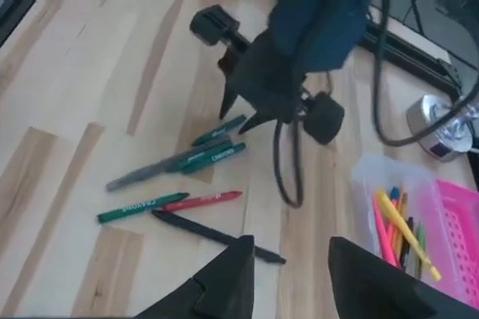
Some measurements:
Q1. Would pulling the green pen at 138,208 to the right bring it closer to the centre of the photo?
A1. yes

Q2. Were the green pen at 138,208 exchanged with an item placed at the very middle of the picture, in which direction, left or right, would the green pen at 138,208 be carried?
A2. right

